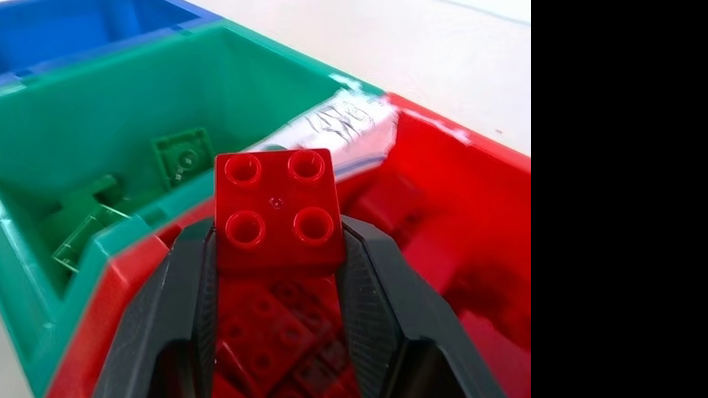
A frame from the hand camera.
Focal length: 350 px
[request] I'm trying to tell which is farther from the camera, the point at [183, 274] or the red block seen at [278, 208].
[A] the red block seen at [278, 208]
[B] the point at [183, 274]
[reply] [A]
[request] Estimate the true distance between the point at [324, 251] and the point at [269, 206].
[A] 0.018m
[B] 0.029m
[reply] [A]
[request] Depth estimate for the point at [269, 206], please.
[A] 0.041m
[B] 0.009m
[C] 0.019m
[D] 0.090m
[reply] [D]
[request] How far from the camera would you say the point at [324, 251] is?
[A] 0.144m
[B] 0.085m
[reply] [B]
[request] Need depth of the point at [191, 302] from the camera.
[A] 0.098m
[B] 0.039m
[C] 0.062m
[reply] [C]
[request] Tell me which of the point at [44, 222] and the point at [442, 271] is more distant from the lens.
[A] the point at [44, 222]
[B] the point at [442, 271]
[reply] [A]
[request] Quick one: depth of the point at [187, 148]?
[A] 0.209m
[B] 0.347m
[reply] [A]
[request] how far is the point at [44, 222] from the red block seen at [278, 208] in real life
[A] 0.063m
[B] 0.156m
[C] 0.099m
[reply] [B]
